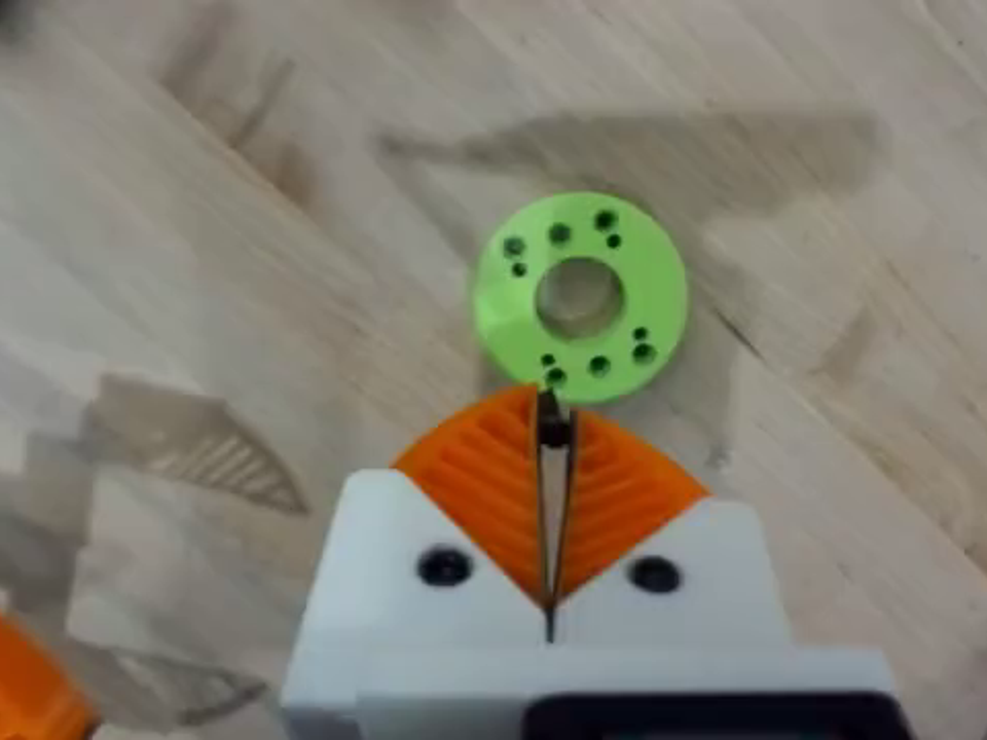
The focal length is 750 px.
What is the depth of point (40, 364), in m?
0.336
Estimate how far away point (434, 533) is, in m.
0.144
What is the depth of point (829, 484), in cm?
34.7
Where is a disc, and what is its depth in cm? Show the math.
Pixel: (587, 229)
Edge pixels: (473, 298), (687, 298)
Size in the image = 687 - 473 = 214 px
Physical size ~ 8.8 cm
Distance = focal length * physical size / size in the image = 750 * 8.8 / 214 = 30.8 cm
